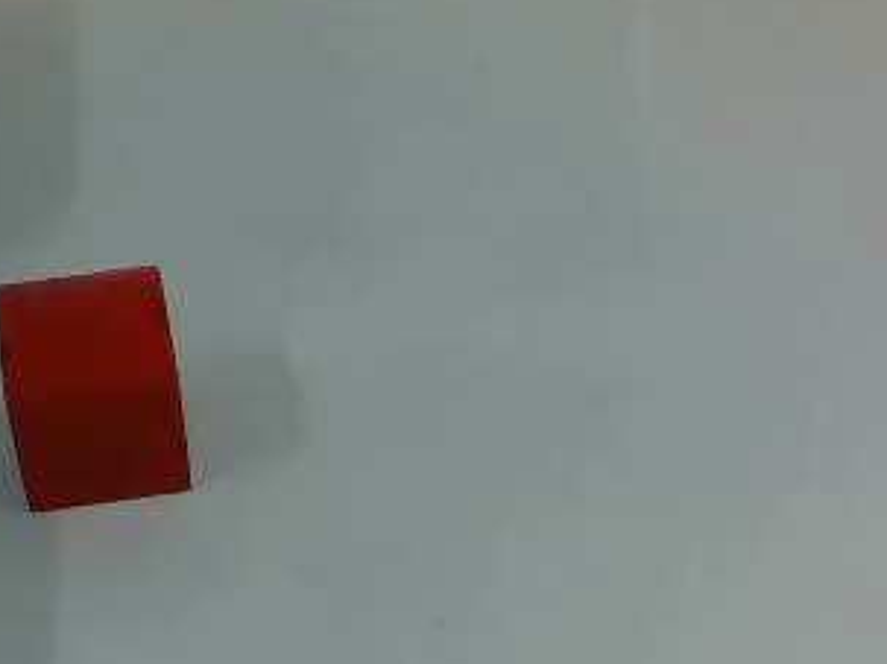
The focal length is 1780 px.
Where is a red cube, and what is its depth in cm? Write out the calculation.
Position in the image: (89, 352)
Endpoints: (78, 279), (107, 499)
Apparent size = sqrt((107 - 78)^2 + (499 - 279)^2) = 222 px
Actual size: about 6.5 cm
Depth = focal length * actual size / apparent size = 1780 * 6.5 / 222 = 52.1 cm
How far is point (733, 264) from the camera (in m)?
0.579
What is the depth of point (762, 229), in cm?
58.8
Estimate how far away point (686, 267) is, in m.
0.580
